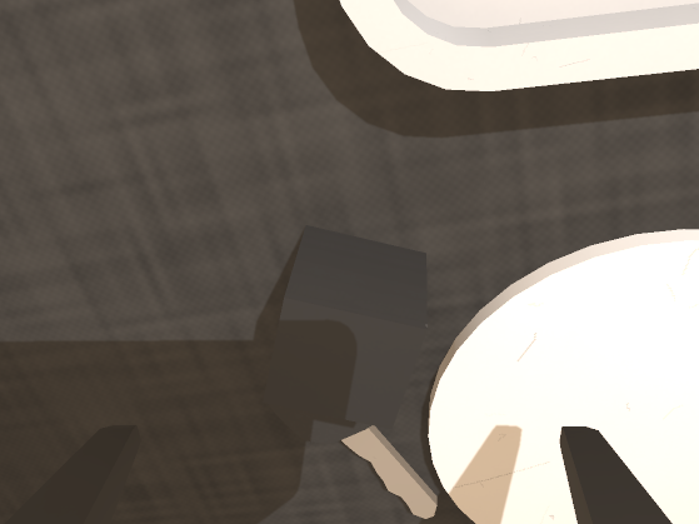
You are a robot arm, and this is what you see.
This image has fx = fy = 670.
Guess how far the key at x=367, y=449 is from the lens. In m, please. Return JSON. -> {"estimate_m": 0.151}
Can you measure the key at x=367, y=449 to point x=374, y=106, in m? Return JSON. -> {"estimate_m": 0.079}
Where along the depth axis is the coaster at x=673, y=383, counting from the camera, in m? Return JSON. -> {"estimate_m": 0.132}
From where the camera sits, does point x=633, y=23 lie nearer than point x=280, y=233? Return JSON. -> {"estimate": true}
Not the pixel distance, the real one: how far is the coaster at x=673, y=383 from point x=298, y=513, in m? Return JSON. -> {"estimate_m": 0.095}
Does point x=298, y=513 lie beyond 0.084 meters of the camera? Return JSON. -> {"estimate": true}
